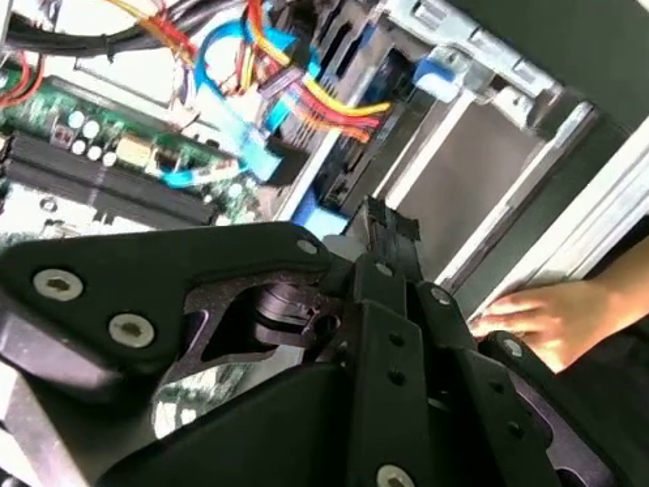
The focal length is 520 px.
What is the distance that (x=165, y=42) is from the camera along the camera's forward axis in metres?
0.25

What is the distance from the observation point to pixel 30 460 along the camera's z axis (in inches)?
2.74

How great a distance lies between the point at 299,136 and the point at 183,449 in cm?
21.1

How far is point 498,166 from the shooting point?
26.5 cm

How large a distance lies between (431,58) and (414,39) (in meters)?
0.01

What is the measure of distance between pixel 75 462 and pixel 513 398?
70 millimetres

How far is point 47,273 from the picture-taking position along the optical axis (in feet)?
0.24

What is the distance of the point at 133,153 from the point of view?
33.8cm

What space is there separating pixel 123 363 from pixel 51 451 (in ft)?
0.05

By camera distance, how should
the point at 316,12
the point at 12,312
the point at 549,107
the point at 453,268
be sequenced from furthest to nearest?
the point at 316,12 > the point at 453,268 > the point at 549,107 > the point at 12,312

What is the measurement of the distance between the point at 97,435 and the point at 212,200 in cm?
31.6

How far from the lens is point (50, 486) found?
0.07m

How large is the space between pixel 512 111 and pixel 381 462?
185 mm

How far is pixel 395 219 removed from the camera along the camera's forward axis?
0.515ft

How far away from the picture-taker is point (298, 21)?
0.30 meters

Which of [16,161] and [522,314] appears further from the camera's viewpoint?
[522,314]

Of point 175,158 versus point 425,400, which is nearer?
point 425,400

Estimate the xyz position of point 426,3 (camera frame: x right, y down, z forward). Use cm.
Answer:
(3.4, -8.0, 17.3)

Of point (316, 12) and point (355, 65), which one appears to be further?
point (316, 12)

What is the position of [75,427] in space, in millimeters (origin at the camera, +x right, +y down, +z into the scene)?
(-32, 24, 66)

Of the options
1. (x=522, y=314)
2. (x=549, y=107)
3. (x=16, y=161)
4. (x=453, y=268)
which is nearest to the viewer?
(x=549, y=107)

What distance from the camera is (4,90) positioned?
31.1cm

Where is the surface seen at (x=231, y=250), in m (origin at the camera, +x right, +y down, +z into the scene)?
(-0.017, 0.001, 0.099)
